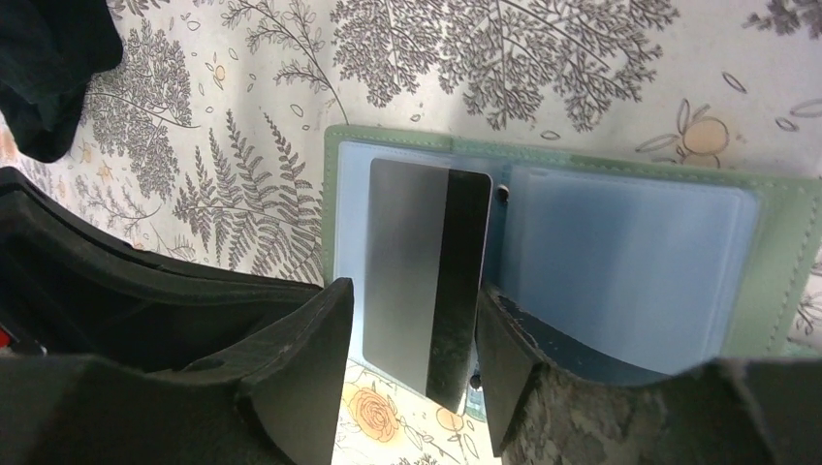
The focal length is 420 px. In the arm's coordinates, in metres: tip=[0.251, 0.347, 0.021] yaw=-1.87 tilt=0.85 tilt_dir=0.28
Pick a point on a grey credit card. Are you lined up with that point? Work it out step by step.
Grey credit card: pixel (407, 252)
Where the gripper would land, going straight down: (421, 284)
Error right in the image ≈ -0.007 m
Error up in the image ≈ 0.012 m
Image right, in the arm's axes = (cos(yaw), sin(yaw)) = (cos(-1.87), sin(-1.87)) = (-0.295, -0.956)
Image up, in the arm's axes = (-sin(yaw), cos(yaw)) = (0.956, -0.295)
Move = error right * image right + error up * image up = -0.007 * (-0.295, -0.956) + 0.012 * (0.956, -0.295) = (0.014, 0.003) m
Goal = tip + move = (0.251, 0.347) + (0.014, 0.003) = (0.265, 0.350) m
Distance to move = sqrt(0.014^2 + 0.003^2) = 0.014 m
Lined up (within 0.02 m)? 0.014 < 0.02, so yes
